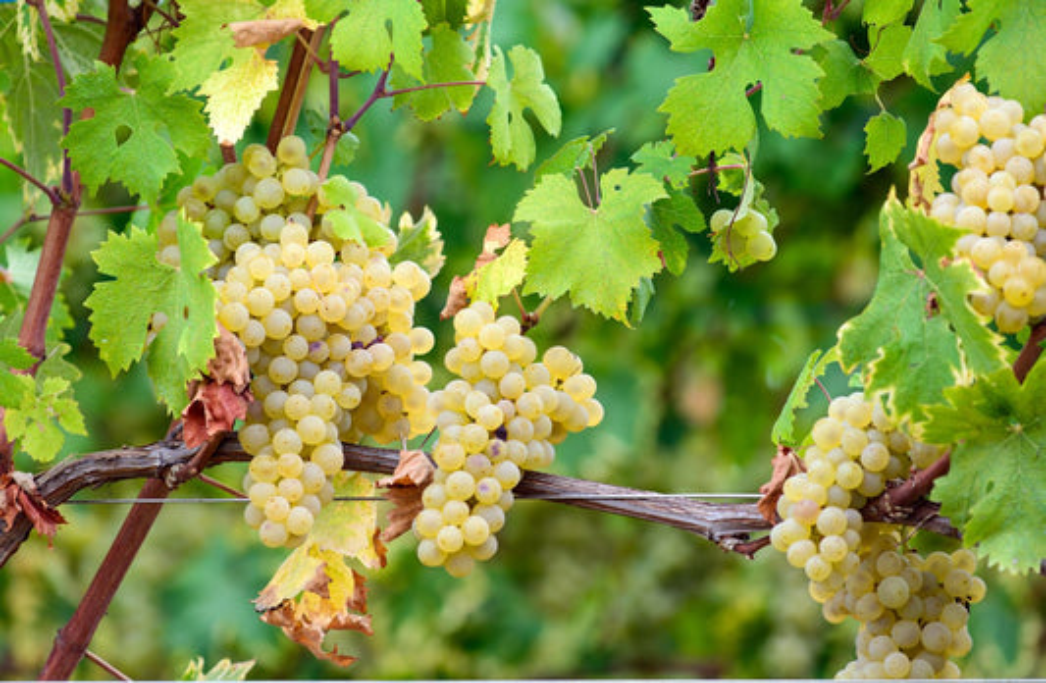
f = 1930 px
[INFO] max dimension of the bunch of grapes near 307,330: 19.8 cm.
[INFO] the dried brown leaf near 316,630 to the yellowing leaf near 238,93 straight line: 28.3 cm.
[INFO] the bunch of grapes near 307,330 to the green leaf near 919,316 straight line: 30.5 cm.
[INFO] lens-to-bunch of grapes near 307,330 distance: 96.5 cm.
